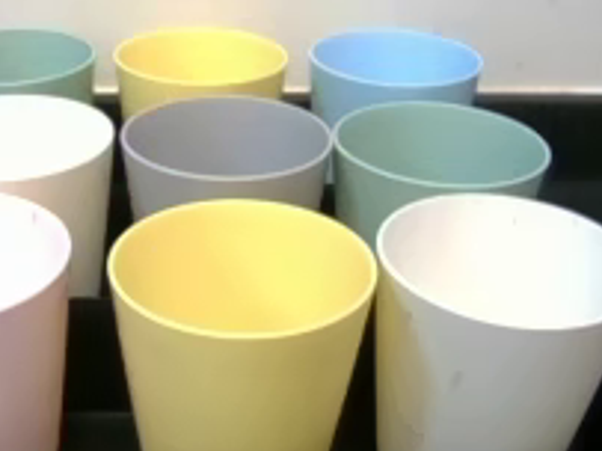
Estimate depth: the spot at pixel x=431, y=176. Measure in cm. Answer in a sentence.
Relative to the camera, the spot at pixel x=431, y=176 sits at a depth of 38.2 centimetres.
Distance from camera to the spot at pixel x=422, y=132: does it exceed 50 centimetres? Yes or no?
No.
Would you say the spot at pixel x=345, y=51 is behind the spot at pixel x=81, y=396, depth-wise, from the camera's view? Yes or no?
Yes.
